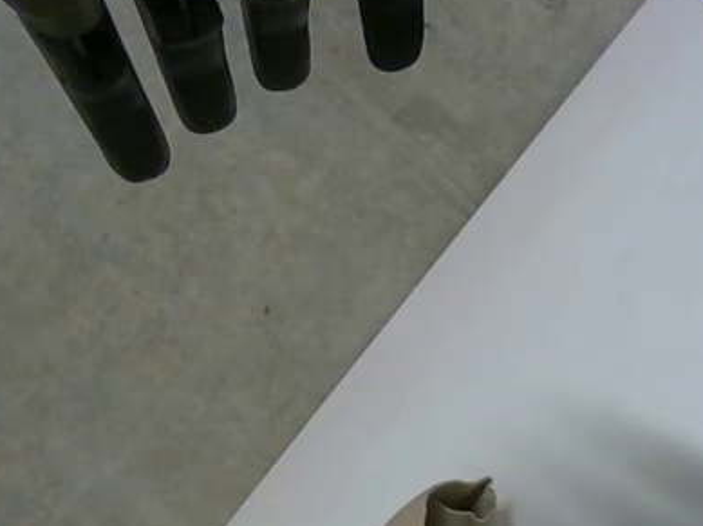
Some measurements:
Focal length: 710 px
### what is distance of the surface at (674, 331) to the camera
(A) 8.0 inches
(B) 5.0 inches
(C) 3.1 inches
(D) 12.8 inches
(D)

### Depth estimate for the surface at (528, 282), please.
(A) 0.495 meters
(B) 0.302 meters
(A)

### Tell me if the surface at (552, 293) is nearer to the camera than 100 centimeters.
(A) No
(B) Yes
(B)

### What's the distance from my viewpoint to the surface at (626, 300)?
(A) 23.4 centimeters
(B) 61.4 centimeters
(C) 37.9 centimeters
(C)

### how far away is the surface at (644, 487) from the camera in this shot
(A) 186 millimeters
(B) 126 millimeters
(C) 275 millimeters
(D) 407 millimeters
(C)

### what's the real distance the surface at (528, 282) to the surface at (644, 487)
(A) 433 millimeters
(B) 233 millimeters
(B)

